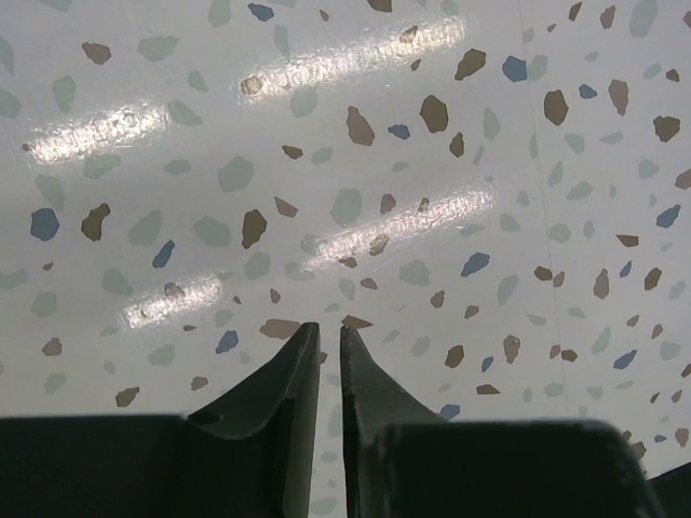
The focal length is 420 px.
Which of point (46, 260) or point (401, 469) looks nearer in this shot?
point (401, 469)

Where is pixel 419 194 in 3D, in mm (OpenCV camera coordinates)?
(36, -37, 228)

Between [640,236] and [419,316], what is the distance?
0.506ft

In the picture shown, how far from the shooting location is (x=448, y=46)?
0.209 metres

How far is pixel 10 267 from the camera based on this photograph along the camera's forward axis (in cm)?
19.7

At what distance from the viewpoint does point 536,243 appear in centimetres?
25.2

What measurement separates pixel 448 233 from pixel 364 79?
3.70 inches

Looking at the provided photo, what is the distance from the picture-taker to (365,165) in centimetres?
21.8

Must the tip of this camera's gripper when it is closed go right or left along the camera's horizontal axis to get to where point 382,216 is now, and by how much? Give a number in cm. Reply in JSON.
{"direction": "right", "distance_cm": 2.4}

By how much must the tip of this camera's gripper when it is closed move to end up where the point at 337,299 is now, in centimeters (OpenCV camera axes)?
(0.0, -0.4, 8.8)

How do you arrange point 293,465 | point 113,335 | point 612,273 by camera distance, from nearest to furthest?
point 293,465 → point 113,335 → point 612,273

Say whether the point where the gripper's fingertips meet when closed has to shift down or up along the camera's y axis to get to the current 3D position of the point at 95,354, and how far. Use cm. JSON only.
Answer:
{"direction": "down", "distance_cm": 2.4}

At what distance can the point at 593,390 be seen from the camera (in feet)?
0.974

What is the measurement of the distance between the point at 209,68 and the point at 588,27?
196 mm

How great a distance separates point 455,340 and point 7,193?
0.244 m

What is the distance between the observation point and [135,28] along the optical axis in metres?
0.180

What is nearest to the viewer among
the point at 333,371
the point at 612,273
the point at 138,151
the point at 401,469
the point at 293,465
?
the point at 401,469

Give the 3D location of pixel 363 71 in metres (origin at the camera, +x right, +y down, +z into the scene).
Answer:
(0.005, -0.093, 0.204)

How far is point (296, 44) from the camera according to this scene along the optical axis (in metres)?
0.195

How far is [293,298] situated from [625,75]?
0.733 feet

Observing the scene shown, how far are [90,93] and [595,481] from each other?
0.222 metres

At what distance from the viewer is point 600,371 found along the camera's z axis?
0.293m

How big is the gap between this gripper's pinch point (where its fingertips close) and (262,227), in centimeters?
8.9

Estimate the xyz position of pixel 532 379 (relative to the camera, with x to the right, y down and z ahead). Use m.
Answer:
(0.122, 0.079, 0.282)

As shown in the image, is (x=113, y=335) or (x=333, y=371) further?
(x=333, y=371)

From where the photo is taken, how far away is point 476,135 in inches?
8.86

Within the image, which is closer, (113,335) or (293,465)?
(293,465)
